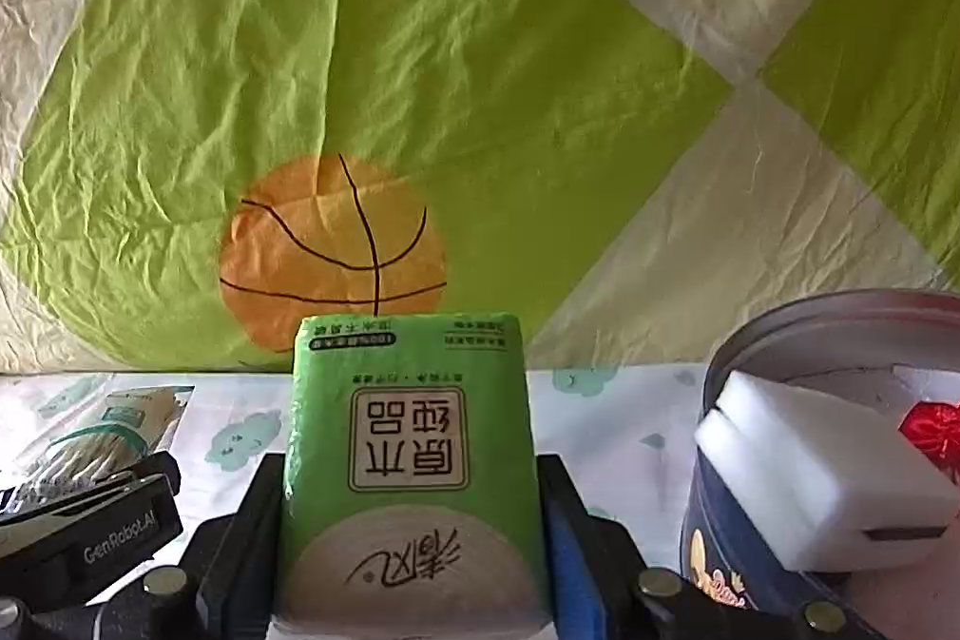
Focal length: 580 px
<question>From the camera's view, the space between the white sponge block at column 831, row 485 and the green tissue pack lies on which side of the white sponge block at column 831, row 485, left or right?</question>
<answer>Left.</answer>
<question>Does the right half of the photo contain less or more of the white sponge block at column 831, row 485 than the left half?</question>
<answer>More.</answer>
